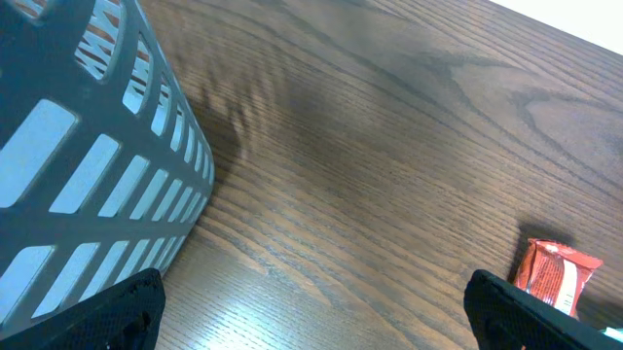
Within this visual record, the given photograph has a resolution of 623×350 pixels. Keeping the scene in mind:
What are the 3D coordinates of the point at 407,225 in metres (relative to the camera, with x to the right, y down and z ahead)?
(0.083, 0.044, 0.280)

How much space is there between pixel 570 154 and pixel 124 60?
14.51 inches

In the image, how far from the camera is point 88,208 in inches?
4.41

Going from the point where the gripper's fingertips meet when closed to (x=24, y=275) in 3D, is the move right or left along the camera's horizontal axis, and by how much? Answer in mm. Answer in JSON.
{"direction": "left", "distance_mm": 87}

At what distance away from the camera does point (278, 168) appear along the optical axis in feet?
0.926

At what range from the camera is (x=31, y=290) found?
0.101 metres

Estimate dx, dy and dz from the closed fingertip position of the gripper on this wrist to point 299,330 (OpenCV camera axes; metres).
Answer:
(-0.010, 0.092, 0.162)

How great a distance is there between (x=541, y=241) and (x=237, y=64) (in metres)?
0.325

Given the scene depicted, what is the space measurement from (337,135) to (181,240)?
15.9 centimetres

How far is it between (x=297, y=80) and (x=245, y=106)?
0.181 ft

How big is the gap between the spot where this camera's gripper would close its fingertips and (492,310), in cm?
5.0

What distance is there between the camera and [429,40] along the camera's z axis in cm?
32.0

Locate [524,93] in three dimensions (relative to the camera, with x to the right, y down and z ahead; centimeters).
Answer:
(21.0, -8.2, 31.2)

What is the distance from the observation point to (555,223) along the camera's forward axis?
28.7cm

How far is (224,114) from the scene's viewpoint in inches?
11.39

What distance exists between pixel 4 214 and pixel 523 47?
410mm

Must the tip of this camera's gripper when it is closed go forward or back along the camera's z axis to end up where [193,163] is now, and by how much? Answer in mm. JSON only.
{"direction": "forward", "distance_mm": 102}

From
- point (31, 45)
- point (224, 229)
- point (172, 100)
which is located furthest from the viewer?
point (224, 229)

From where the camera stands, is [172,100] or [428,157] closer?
[172,100]

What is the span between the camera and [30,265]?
3.78 inches

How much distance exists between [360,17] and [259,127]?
156 millimetres

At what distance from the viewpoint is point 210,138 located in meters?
0.284

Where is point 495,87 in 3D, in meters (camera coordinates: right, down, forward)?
(0.182, -0.088, 0.312)

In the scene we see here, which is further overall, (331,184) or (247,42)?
(247,42)

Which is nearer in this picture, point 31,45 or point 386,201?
point 31,45

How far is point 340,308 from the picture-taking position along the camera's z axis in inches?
10.33

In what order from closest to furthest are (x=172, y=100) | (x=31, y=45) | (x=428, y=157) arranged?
(x=31, y=45), (x=172, y=100), (x=428, y=157)
